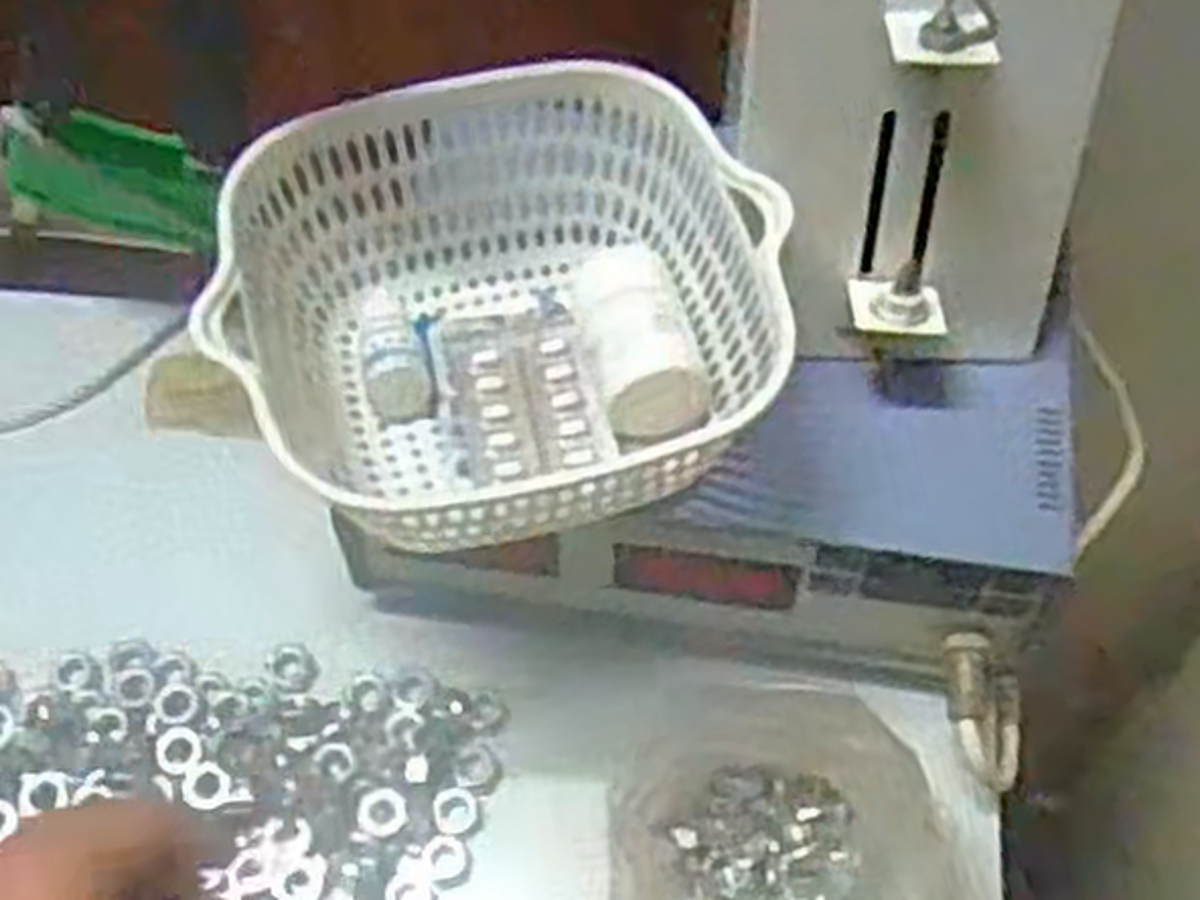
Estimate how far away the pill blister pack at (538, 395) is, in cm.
51.6
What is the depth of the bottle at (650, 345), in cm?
49.4
